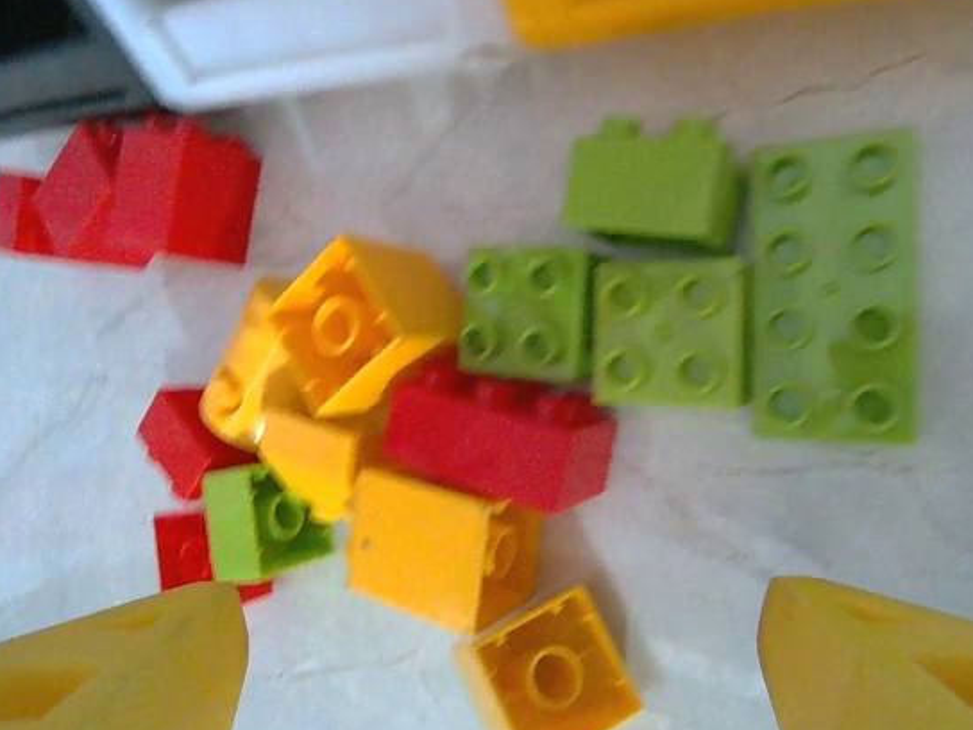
Of the two candidates, the lime green brick near (x=832, y=201) and the yellow-orange lego near (x=551, y=689), the one nearest the TCP is the yellow-orange lego.
To center on the yellow brick near (x=448, y=555), the arm must translate left.
Along the gripper's pointing direction, the yellow brick near (x=448, y=555) lies ahead of the fingertips by 2 inches.
